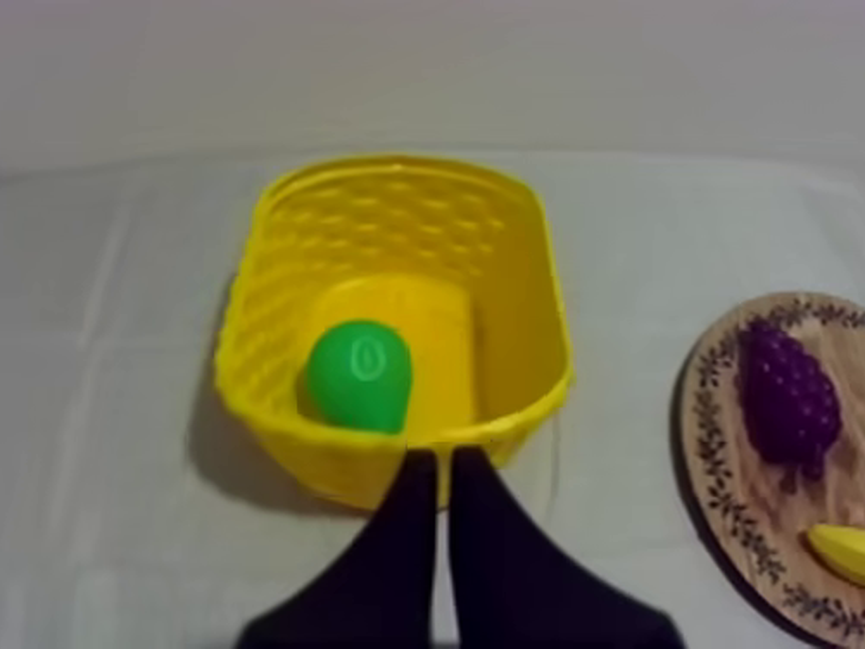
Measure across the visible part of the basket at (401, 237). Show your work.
Real size ≈ 19.2 cm
Edges: (217, 343), (563, 318)
Size in the image = √((563 - 217)² + (343 - 318)²) = 347 px
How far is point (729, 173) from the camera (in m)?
0.673
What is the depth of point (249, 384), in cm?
37.6
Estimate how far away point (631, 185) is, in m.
0.645
